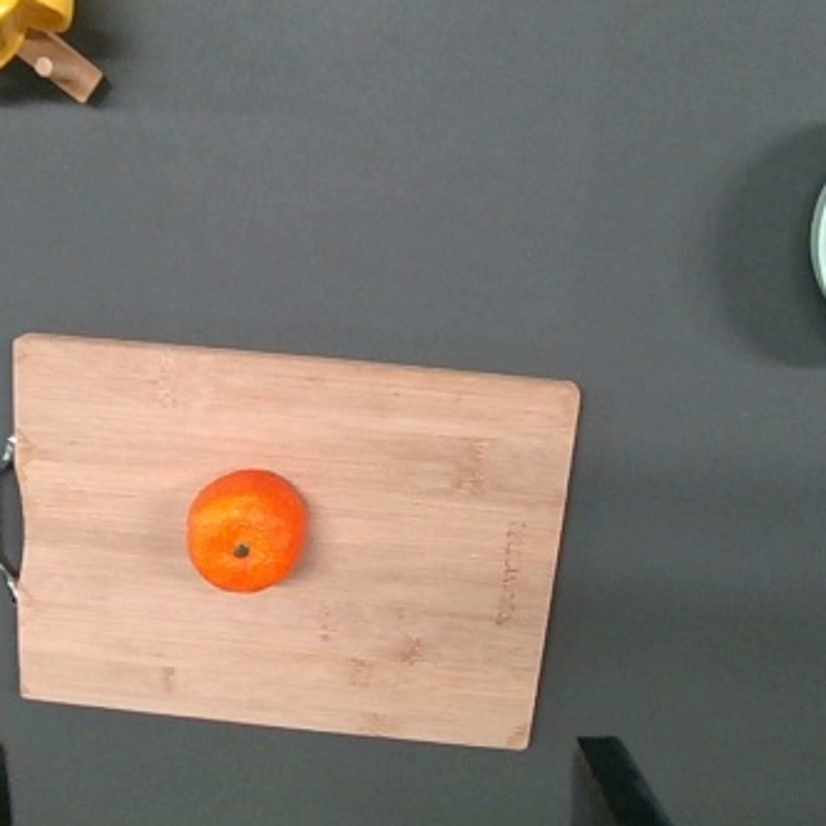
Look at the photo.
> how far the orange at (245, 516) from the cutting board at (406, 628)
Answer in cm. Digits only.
13.6
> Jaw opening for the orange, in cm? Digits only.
6.5
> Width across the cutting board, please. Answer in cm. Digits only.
32.4
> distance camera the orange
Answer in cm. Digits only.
52.7
